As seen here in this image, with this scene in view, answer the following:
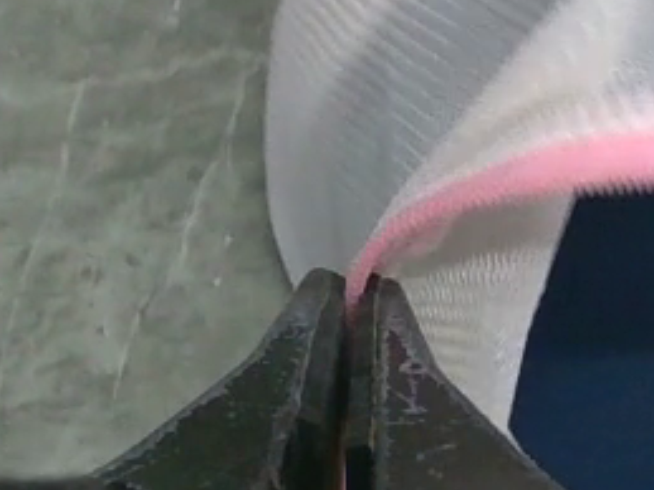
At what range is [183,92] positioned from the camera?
22.9cm

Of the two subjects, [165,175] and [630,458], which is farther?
[165,175]

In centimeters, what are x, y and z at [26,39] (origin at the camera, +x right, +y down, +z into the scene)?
(-5.9, -4.1, 21.6)

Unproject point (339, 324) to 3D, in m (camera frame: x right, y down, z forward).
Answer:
(0.002, 0.009, 0.121)

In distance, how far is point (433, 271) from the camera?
14.7 cm

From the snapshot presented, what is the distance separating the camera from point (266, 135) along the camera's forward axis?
0.774 feet

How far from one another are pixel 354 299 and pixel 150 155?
0.346ft

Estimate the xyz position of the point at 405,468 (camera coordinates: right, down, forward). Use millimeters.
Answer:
(6, 17, 83)

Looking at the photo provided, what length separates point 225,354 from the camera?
0.778 ft

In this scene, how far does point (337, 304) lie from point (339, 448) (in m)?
0.034

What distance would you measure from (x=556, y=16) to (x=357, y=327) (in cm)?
4.8

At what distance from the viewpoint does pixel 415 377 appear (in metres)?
0.104

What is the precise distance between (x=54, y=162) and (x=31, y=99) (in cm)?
1.3

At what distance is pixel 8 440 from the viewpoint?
221mm

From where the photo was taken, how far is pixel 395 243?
0.139 m

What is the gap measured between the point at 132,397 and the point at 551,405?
86 mm

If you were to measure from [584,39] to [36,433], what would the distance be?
142 millimetres

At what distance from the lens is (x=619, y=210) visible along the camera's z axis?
7.79 inches

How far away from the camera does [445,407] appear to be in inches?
3.81
